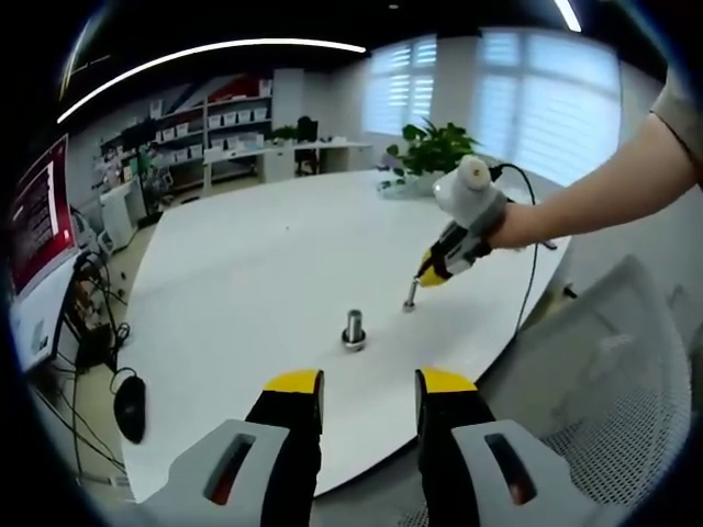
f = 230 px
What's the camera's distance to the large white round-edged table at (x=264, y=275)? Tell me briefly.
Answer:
It's roughly 18.3 inches from the lens.
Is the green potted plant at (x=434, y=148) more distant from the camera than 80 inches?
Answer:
nope
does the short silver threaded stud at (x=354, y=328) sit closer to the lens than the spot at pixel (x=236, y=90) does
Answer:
yep
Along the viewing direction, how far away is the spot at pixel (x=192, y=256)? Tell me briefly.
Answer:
It's about 19.8 inches away.
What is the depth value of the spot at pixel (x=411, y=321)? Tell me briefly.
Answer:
The spot at pixel (x=411, y=321) sits about 15.3 inches away.
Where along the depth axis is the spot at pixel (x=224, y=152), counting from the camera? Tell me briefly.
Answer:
The depth is 93.1 inches.
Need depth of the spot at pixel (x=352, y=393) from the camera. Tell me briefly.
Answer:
Depth: 10.8 inches.
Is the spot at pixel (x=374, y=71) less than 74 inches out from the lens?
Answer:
nope
